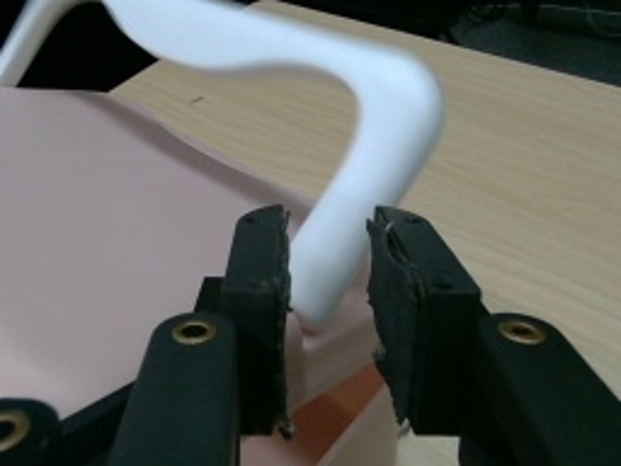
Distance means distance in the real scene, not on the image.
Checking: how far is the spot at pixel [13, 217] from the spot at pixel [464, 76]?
471mm

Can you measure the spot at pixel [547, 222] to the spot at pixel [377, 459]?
243mm

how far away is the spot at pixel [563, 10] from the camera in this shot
1782mm

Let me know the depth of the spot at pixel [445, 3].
1771mm

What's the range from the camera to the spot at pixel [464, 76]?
529mm

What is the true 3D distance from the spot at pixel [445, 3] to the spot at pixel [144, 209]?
1842mm

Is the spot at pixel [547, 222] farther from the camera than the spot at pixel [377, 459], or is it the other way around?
the spot at pixel [547, 222]

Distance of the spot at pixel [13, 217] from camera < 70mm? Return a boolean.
false

